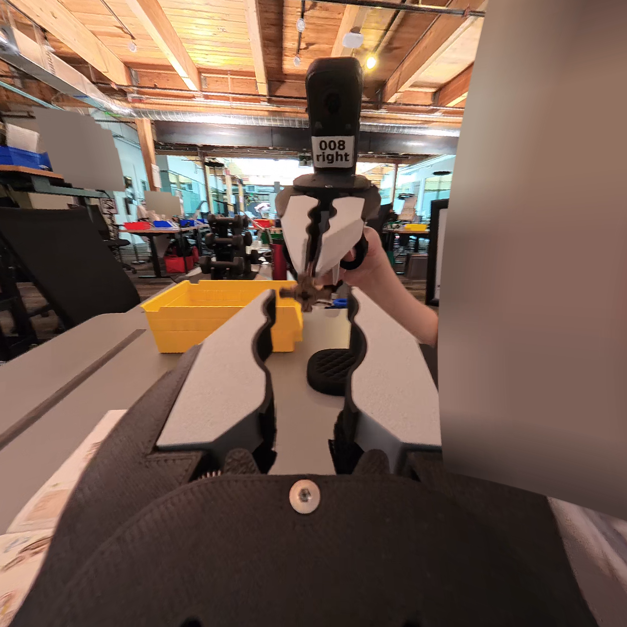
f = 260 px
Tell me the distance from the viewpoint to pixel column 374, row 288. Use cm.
It's 34.5 centimetres away.
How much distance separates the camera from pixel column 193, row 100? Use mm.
Somewhere near 4778 millimetres.
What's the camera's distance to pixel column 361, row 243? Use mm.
223 millimetres.
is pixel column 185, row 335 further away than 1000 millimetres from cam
No.
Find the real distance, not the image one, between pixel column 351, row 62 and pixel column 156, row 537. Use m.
It's about 0.276 metres.
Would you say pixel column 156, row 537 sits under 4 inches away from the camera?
Yes.
